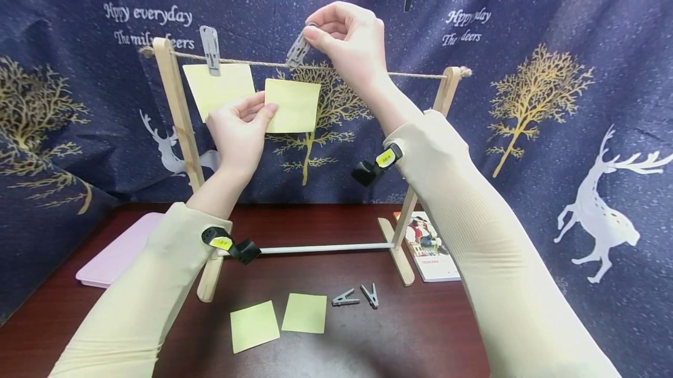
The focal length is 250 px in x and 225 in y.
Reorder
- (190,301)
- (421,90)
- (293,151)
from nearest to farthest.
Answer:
(190,301) < (421,90) < (293,151)

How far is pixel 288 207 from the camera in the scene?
74.6cm

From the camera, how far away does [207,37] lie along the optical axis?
0.277 meters

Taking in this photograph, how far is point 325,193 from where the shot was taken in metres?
0.723

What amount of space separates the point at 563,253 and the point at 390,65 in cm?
54.9

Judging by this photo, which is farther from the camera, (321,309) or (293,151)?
(293,151)

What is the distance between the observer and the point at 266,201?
0.717 meters

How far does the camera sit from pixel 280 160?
63.7 centimetres

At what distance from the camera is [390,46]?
50.8 centimetres

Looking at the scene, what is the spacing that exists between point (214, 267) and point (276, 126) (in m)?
0.367

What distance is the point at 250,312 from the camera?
46.3 cm

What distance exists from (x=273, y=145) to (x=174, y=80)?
0.315 m

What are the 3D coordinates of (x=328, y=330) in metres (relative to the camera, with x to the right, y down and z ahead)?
(-0.019, 0.291, 0.456)

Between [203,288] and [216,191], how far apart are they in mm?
316

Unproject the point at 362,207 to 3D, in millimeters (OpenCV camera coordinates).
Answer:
(77, 64, 762)

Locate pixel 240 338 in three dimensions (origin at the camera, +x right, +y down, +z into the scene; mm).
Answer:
(-169, 286, 425)

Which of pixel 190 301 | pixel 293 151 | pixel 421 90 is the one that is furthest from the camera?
pixel 293 151

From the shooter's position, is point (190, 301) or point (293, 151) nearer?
point (190, 301)

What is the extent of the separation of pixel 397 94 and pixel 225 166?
0.209m

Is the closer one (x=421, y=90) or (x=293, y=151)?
(x=421, y=90)

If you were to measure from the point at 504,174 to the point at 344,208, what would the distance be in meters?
0.485

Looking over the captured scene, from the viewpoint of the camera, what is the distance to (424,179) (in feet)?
0.812

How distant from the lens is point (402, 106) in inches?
9.74
